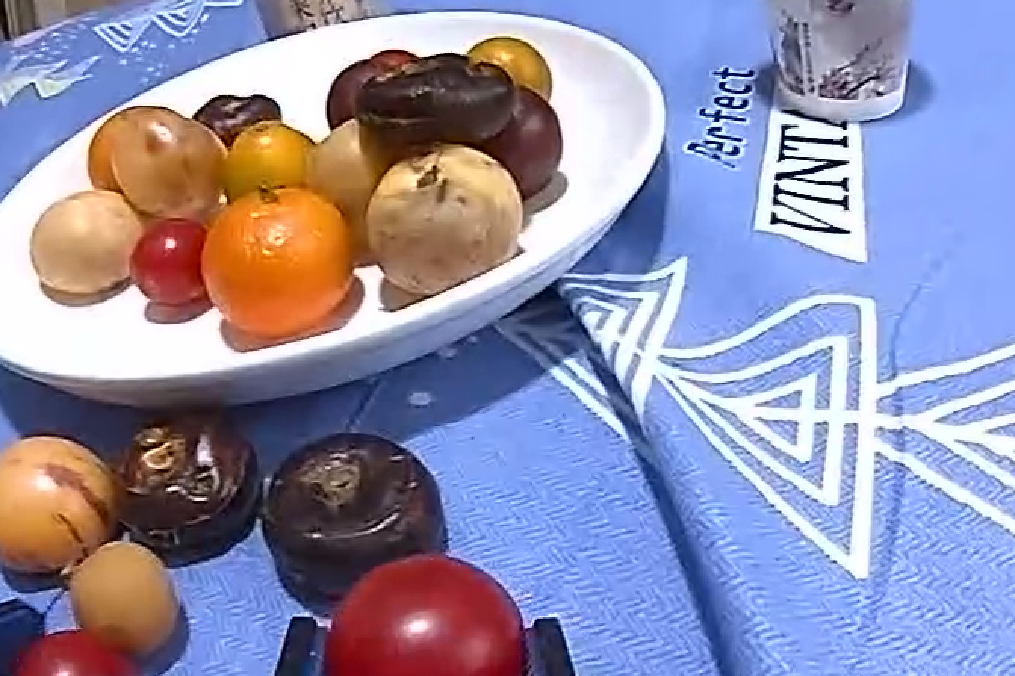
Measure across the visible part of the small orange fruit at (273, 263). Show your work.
Real size ≈ 4.6 cm
Opposite edges: (202, 270), (355, 256)
Apparent size = √((355 − 202)² + (270 − 256)²) = 154 px
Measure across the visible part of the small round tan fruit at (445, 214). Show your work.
Real size ≈ 4.5 cm
Opposite edges: (370, 250), (514, 183)
Apparent size = √((514 − 370)² + (250 − 183)²) = 159 px
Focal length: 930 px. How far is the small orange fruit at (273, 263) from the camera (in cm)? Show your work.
Distance from the camera = focal length × real size / apparent size = 930 × 4.6 / 154 = 27.8 cm
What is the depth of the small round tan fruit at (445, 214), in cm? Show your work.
Distance from the camera = focal length × real size / apparent size = 930 × 4.5 / 159 = 26.3 cm
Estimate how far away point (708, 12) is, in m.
0.420
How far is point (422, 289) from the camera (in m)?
0.264
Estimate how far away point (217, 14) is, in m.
0.575
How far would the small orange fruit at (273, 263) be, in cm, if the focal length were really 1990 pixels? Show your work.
Distance from the camera = focal length × real size / apparent size = 1990 × 4.6 / 154 = 59.4 cm
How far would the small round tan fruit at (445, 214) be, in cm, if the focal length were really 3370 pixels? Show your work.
Distance from the camera = focal length × real size / apparent size = 3370 × 4.5 / 159 = 95.4 cm
